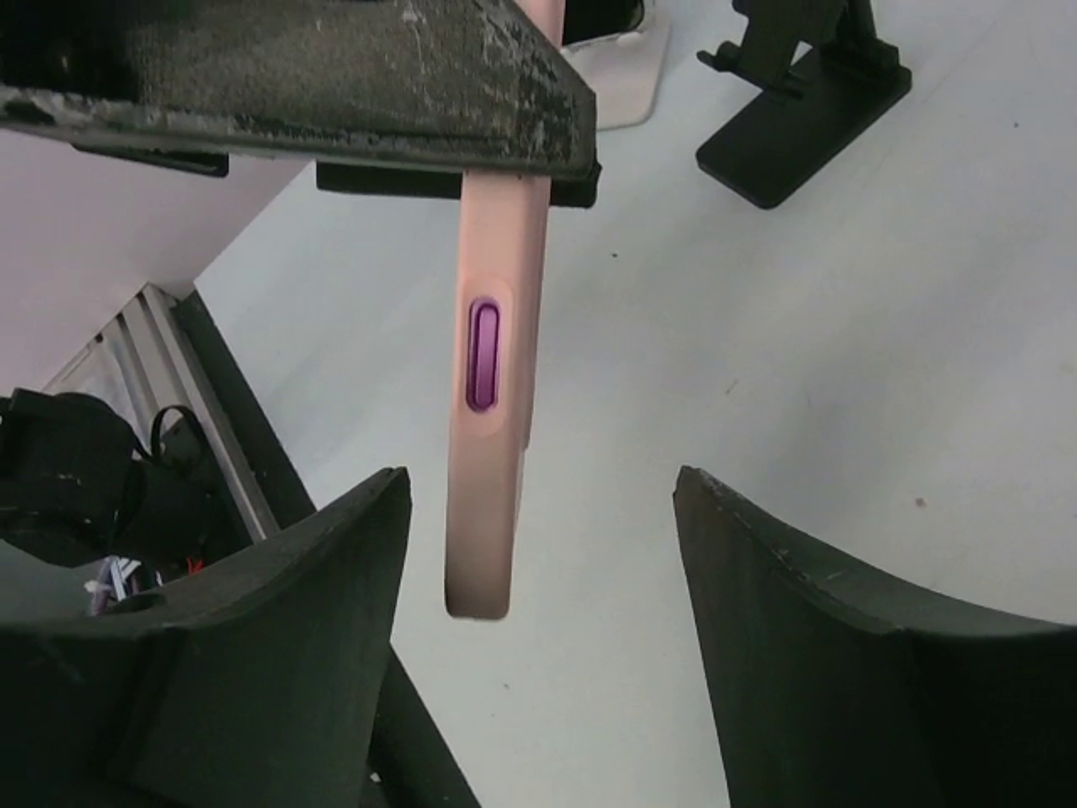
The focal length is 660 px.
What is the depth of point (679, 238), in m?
0.41
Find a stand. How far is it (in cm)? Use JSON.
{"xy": [800, 93], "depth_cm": 34.2}
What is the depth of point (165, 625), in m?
0.06
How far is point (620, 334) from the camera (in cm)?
39.4
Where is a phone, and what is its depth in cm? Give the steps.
Location: (497, 421)
Edge pixels: (480, 618), (506, 176)
Apparent span = √((506 − 480)² + (618 − 176)²) = 443 px
Real span ≈ 7.6 cm
Distance = focal length × real span / apparent span = 660 × 7.6 / 443 = 11.3 cm
